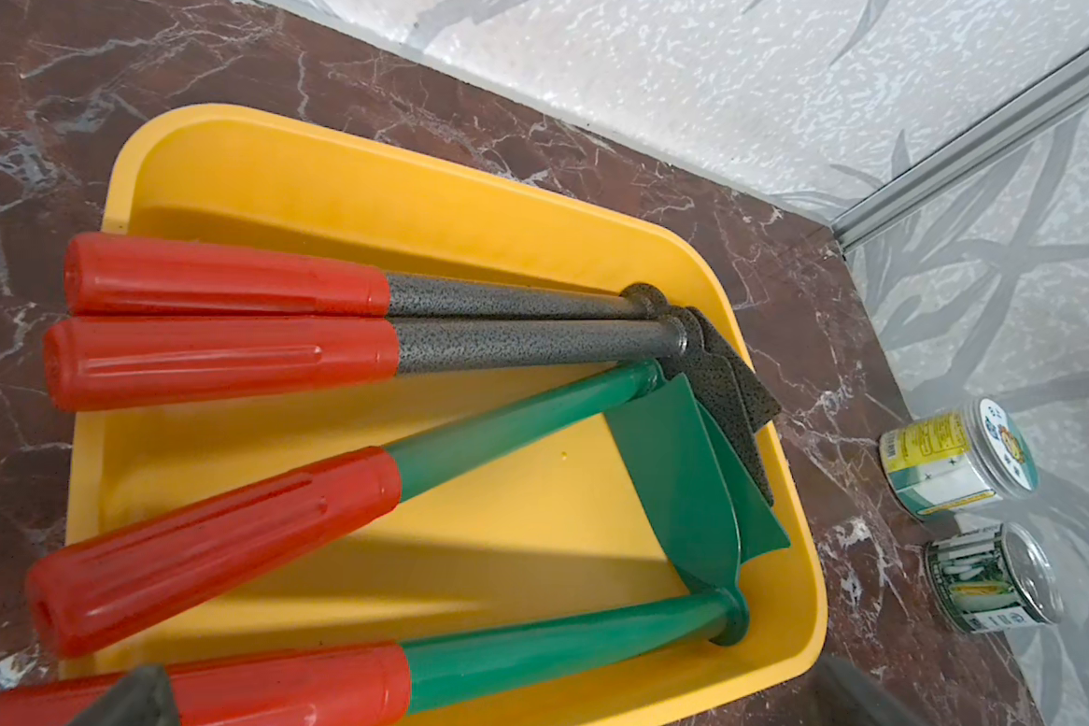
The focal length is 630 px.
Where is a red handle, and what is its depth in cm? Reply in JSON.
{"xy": [115, 362], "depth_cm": 17.9}
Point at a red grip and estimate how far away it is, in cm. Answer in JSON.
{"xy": [115, 584], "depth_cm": 15.7}
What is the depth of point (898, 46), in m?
0.585
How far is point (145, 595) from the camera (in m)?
0.161
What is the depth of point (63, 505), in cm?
23.8
